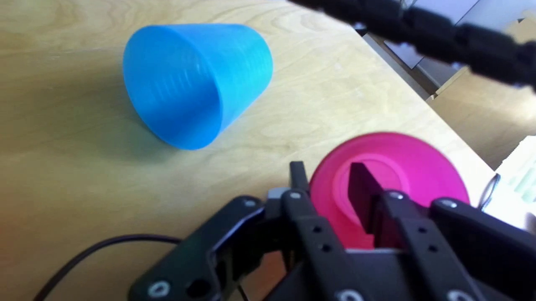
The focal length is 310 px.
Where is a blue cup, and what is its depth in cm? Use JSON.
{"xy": [215, 57], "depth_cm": 16.5}
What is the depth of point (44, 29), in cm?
22.3
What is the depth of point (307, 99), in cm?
29.7
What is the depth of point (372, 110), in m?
0.331
